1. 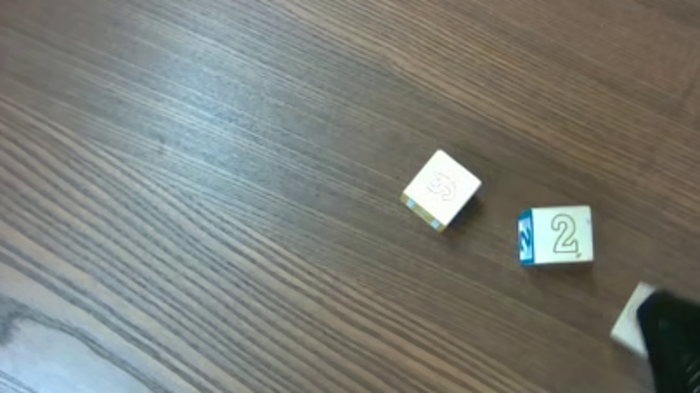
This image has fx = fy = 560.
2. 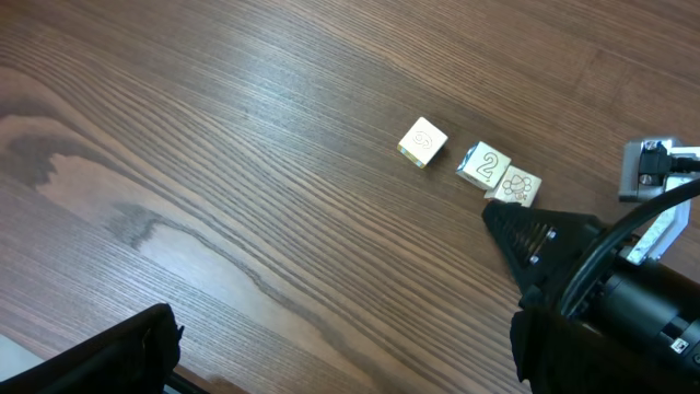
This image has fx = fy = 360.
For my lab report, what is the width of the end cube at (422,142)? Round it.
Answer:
Around 3 cm
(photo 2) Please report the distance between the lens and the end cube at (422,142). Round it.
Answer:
Around 30 cm
